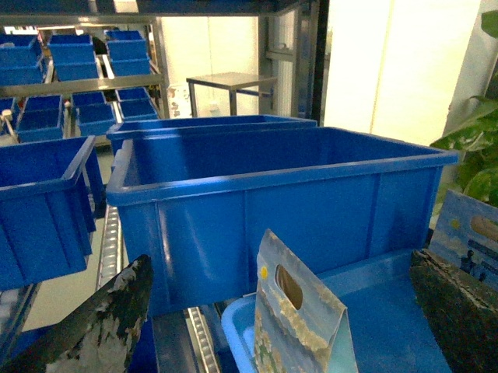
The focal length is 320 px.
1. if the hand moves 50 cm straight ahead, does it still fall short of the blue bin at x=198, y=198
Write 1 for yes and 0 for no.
0
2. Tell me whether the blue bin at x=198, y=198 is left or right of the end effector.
left
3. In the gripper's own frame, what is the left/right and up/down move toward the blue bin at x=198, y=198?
left by 6.9 cm, down by 10.6 cm
